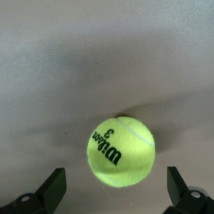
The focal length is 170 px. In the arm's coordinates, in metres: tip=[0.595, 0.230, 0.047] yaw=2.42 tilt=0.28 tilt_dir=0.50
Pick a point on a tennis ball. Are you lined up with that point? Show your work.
Tennis ball: pixel (120, 151)
Going straight down, the gripper lands at: (116, 170)
Gap right in the image ≈ 0.006 m
Gap up in the image ≈ 0.027 m
Image right, in the arm's axes = (cos(yaw), sin(yaw)) = (cos(2.42), sin(2.42)) = (-0.751, 0.661)
Image up, in the arm's axes = (-sin(yaw), cos(yaw)) = (-0.661, -0.751)
Move = gap right × image right + gap up × image up = 0.006 × (-0.751, 0.661) + 0.027 × (-0.661, -0.751) = (-0.022, -0.016) m
Goal = tip + move = (0.595, 0.230) + (-0.022, -0.016) = (0.573, 0.214) m
Distance to move = √((-0.022)² + (-0.016)²) = 0.027 m
Lined up (within 0.02 m)? 0.027 ≥ 0.02, so no
